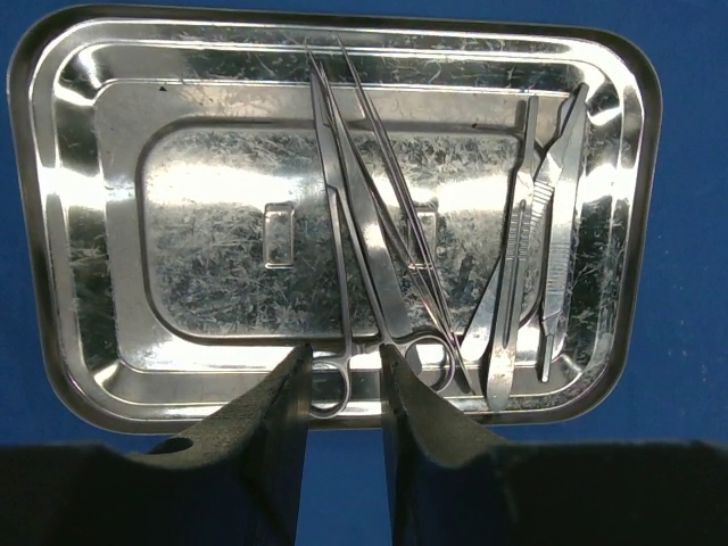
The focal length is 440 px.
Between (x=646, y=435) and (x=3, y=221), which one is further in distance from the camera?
(x=646, y=435)

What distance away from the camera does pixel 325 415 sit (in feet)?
0.649

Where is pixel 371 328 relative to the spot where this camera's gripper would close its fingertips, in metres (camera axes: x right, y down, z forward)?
(0.008, -0.002, 0.046)

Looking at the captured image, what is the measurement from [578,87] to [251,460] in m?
0.186

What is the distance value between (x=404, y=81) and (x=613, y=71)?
3.34 inches

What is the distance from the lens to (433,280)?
0.192 metres

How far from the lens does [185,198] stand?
0.178 metres

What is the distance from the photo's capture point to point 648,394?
213mm

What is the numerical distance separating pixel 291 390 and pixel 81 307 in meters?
0.131

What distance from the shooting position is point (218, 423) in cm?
8.2

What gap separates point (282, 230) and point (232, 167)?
32 millimetres

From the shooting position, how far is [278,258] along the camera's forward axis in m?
0.185

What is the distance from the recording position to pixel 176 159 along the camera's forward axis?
0.175m

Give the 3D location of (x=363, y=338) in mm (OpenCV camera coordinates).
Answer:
(-3, 27, 195)

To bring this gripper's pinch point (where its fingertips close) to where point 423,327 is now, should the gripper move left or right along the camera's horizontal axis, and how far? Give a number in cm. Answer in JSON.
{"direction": "right", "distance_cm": 3.1}

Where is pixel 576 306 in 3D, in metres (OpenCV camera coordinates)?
(0.093, 0.013, 0.200)

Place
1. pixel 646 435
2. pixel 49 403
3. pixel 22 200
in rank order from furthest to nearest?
pixel 646 435, pixel 49 403, pixel 22 200

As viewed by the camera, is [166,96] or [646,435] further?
[646,435]

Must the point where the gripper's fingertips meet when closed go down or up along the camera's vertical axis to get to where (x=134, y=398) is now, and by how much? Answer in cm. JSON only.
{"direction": "down", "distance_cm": 2.9}

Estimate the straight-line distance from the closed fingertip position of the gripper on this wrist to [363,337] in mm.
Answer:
47

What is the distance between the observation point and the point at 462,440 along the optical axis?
72mm

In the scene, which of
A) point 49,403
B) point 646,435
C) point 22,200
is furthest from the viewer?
point 646,435

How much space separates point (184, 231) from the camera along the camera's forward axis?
0.181 m

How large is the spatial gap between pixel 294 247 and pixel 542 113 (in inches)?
4.58

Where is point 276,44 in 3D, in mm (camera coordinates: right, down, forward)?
(-36, -88, 168)

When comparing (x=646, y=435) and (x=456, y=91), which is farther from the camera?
(x=646, y=435)

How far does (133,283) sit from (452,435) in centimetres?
15.8
